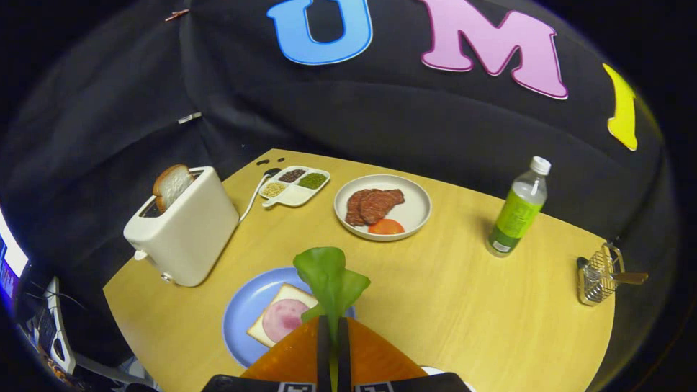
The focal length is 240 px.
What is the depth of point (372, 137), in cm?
61.7
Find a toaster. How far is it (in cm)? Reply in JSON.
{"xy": [178, 238], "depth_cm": 32.5}
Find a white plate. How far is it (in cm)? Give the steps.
Location: (408, 212)
Edge pixels: (334, 207), (430, 207)
Apparent span = 430 − 334 = 96 px
True span ≈ 20.4 cm
Depth = focal length × true span / apparent span = 240 × 20.4 / 96 = 51.0 cm
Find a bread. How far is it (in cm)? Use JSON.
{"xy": [175, 180], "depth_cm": 33.7}
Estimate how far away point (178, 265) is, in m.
0.34
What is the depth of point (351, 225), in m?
0.46
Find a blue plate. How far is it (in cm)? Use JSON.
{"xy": [248, 303], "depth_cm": 33.6}
